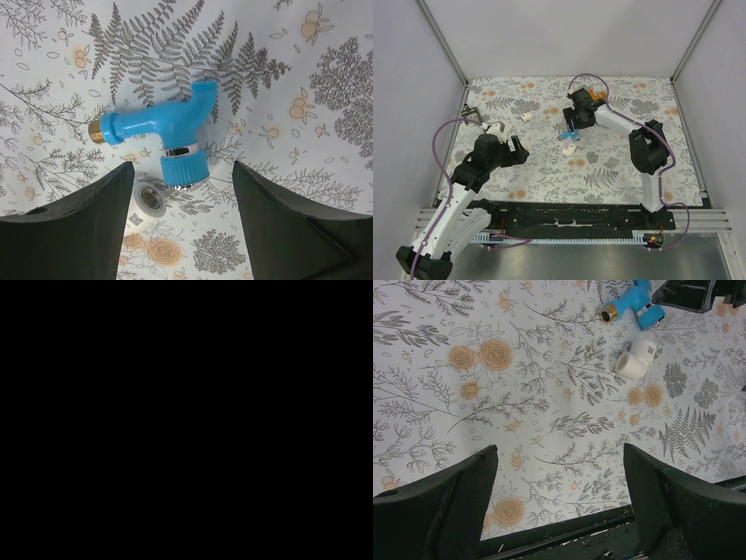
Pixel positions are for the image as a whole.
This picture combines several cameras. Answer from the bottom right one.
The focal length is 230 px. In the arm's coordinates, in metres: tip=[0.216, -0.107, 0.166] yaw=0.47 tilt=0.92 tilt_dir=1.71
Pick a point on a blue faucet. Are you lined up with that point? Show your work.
Blue faucet: pixel (629, 299)
Where the gripper would land if lowered vertically: (511, 435)
Gap right in the picture ~ 0.169 m
Gap up in the picture ~ 0.198 m
Picture right, in the arm's axes = (cos(yaw), sin(yaw)) = (cos(0.47), sin(0.47)) = (0.892, 0.453)
Picture up, in the arm's axes = (-sin(yaw), cos(yaw)) = (-0.453, 0.892)
Move = gap right * picture right + gap up * picture up = 0.169 * (0.892, 0.453) + 0.198 * (-0.453, 0.892) = (0.061, 0.253) m
Target = tip + move = (0.216, -0.107) + (0.061, 0.253) = (0.277, 0.146) m
Length of the move = sqrt(0.061**2 + 0.253**2) = 0.260 m
Lined up (within 0.02 m)? 0.260 >= 0.02, so no
